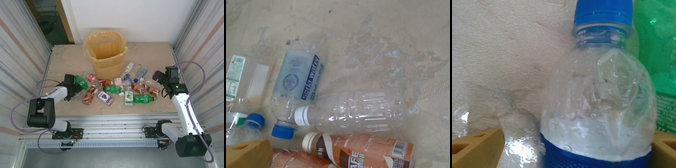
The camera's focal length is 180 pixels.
- In order to align with the white-capped bottle at (x=353, y=110), should the arm translate left or right?
- Going by the photo, left.
- How far does the hand have to reach forward to get level with the white-capped bottle at (x=353, y=110)?
- 13.0 cm more.
